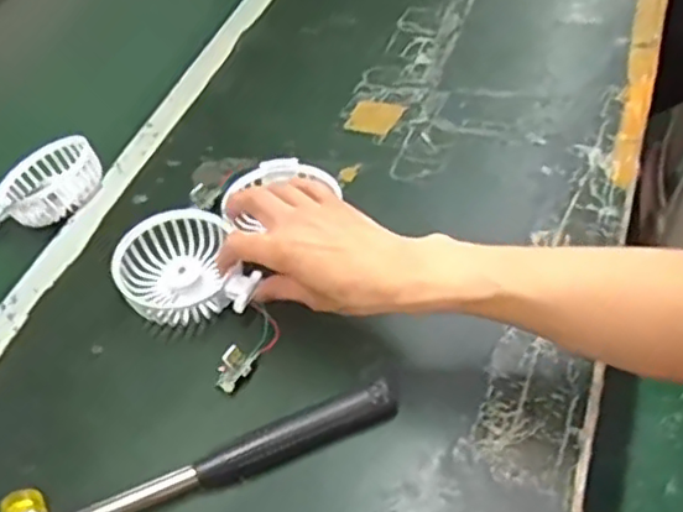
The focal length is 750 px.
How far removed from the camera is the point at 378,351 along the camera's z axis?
0.509 m

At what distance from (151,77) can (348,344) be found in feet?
2.895

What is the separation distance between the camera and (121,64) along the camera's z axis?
4.096 ft

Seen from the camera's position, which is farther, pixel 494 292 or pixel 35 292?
pixel 35 292

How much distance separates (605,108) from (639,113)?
0.031m

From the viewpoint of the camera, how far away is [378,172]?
0.644m

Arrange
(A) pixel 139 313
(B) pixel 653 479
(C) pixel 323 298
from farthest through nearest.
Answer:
(B) pixel 653 479
(A) pixel 139 313
(C) pixel 323 298

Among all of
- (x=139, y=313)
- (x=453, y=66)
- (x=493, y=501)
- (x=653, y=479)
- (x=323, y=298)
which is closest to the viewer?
(x=493, y=501)

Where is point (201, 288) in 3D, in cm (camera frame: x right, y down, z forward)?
(-10.3, 2.6, 55.3)

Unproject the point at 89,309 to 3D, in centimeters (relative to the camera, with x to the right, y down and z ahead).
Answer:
(-18.4, 4.1, 55.2)

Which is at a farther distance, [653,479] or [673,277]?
[653,479]

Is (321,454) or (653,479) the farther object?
(653,479)

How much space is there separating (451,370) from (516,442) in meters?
0.071

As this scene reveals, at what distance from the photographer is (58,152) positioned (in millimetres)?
672

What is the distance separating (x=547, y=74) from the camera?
714mm

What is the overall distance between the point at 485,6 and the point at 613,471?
28.12 inches

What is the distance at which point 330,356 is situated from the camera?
508mm

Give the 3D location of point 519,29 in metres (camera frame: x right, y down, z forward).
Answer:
(0.175, -0.220, 0.772)

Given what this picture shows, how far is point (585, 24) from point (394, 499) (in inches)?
21.55

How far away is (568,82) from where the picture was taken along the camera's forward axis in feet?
2.310

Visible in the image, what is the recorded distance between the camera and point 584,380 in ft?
1.555

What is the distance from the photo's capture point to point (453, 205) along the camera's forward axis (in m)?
0.614

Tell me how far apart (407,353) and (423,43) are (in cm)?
37.4
